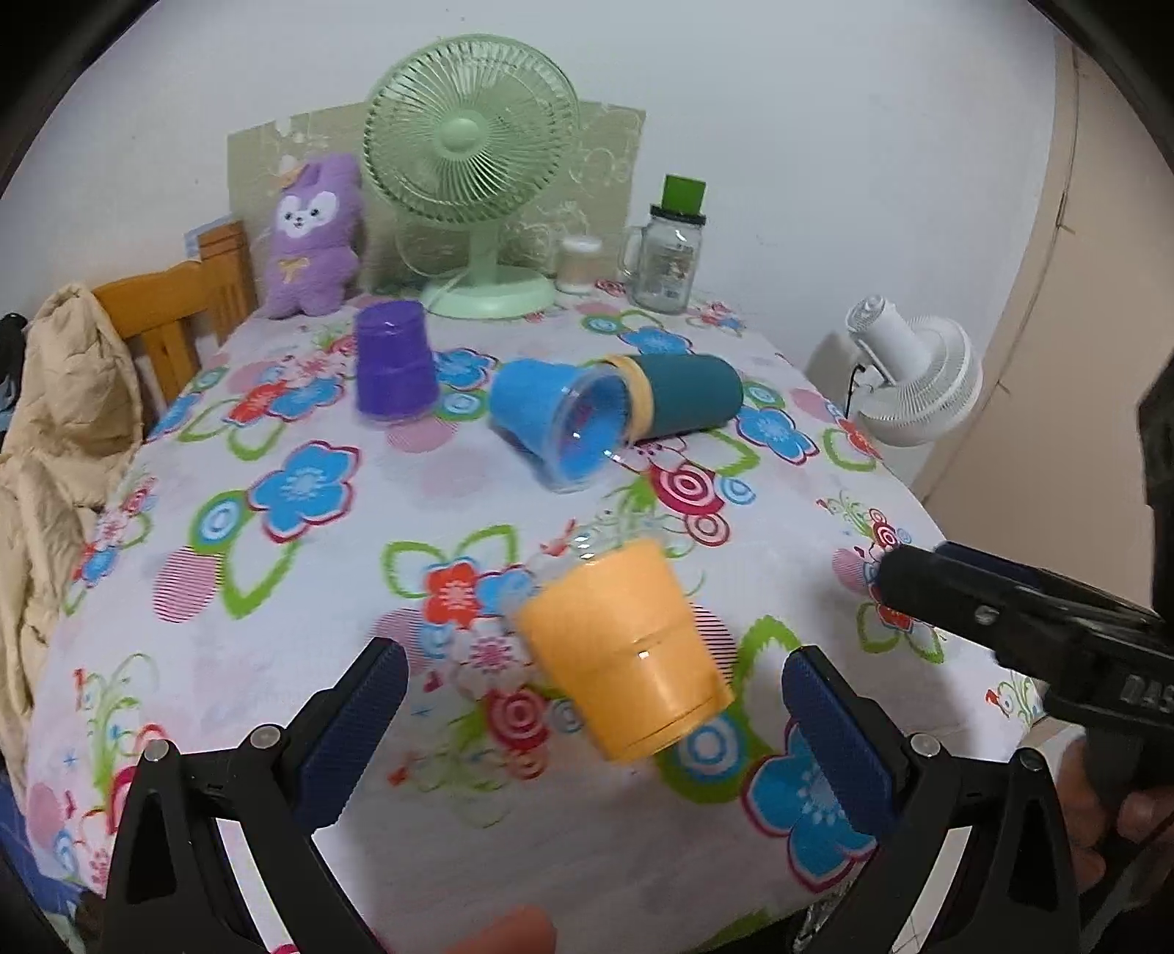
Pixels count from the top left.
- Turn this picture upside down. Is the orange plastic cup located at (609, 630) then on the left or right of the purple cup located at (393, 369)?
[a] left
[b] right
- a
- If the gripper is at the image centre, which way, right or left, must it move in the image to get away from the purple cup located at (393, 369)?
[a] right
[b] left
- a
